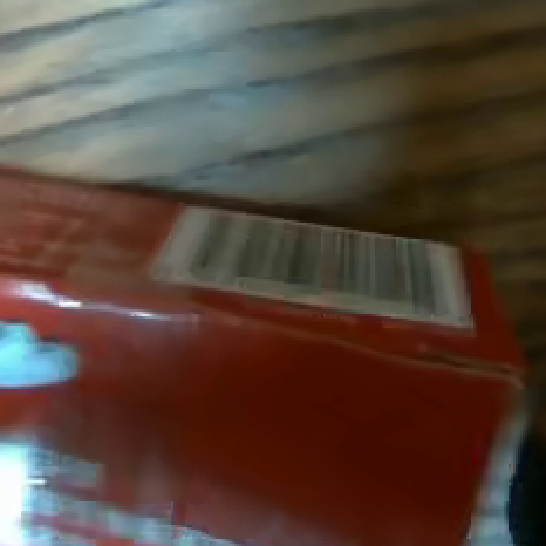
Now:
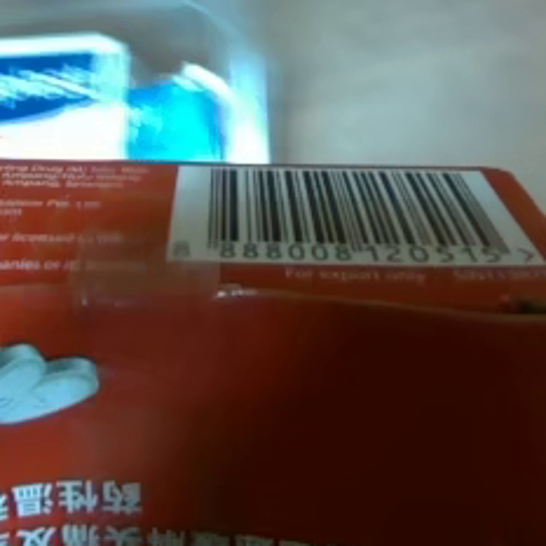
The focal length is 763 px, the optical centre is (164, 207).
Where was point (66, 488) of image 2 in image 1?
moved
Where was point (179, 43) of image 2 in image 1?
out of view
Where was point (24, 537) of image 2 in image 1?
moved
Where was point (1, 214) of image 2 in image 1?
moved
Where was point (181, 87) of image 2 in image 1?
out of view
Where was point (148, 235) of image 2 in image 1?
on the gripper
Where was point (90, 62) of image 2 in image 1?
out of view
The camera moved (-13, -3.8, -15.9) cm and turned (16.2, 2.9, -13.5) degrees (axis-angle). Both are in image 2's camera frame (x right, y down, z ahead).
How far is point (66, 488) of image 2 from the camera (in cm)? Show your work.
Match in image 1: it moved, so can't triangulate
Estimated depth ≈ 6.2 cm
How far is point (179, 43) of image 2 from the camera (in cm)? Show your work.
Match in image 1: out of view, so can't triangulate
Estimated depth ≈ 28.6 cm
